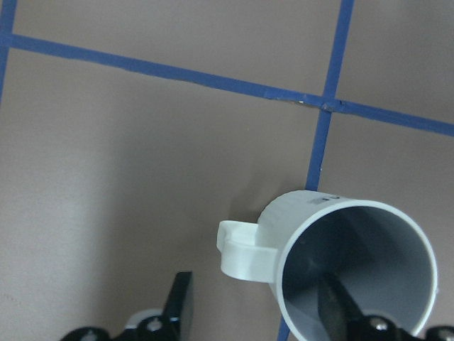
Estimate how far the cup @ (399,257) sits to the left or right of the gripper tips. A rough figure will do. Reply in plain English.
Answer:
I'd say 9 cm to the right.
Forward distance along the gripper's axis, fingertips to the cup? A rough figure will do. Reply in plain English.
Answer:
It's 3 cm.
